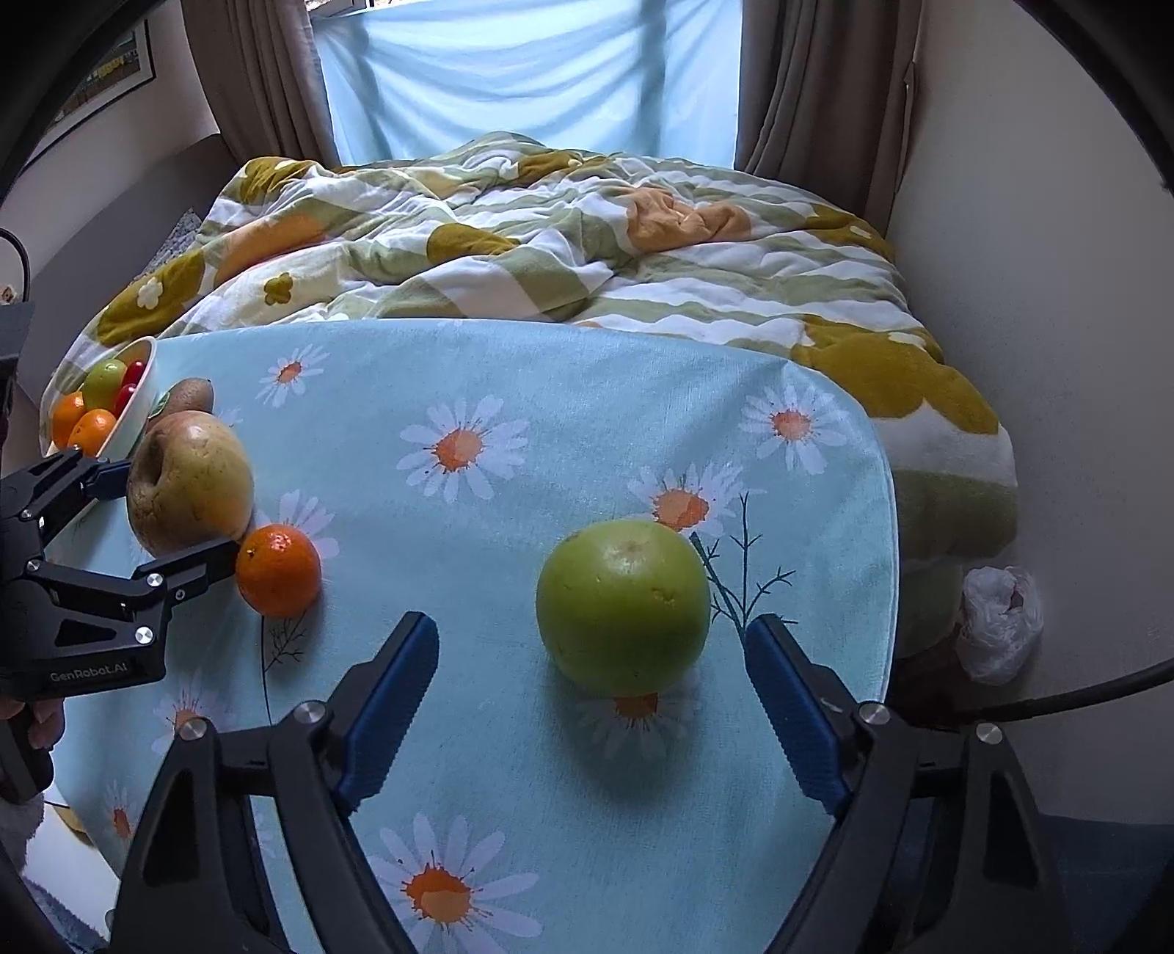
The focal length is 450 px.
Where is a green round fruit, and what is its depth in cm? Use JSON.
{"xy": [621, 604], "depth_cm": 11.1}
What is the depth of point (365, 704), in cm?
7.2
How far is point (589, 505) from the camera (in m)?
0.177
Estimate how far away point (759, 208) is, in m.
0.656
